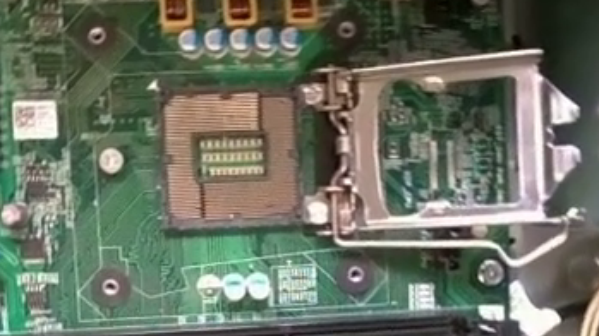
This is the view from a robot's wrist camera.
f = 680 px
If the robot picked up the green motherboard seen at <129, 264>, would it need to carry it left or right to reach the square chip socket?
right
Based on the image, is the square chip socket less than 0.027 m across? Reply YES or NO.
NO
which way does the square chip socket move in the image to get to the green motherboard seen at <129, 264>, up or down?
down
